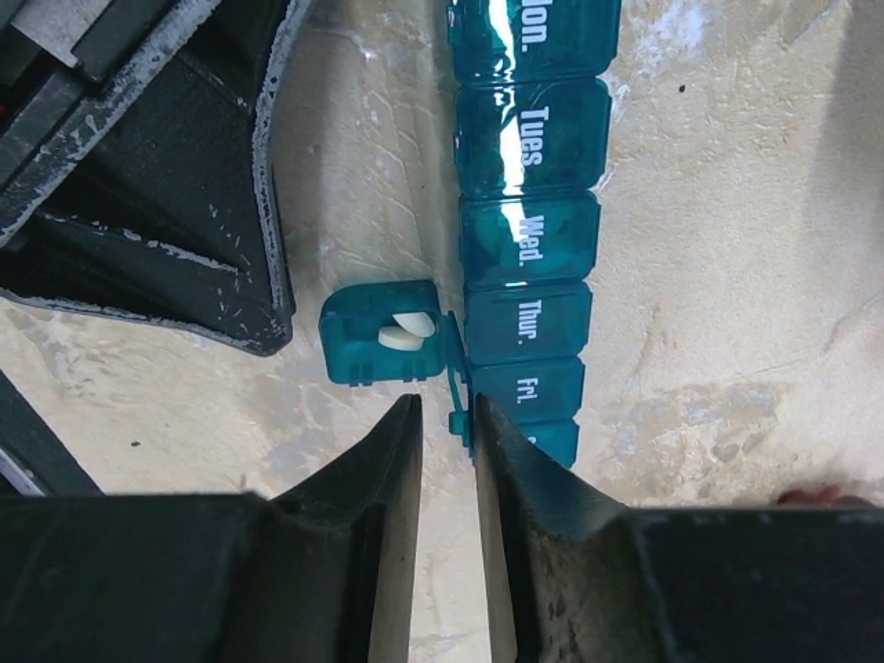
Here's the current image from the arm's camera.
- Gripper pointing at the pill at column 419, row 323 with under 1.1 inches of offset from its axis?
= Yep
- Please estimate how far the pill at column 419, row 323 lies ahead of the gripper tips along its pointing axis. I need it in inches. Leave out the unit.
= 1.4
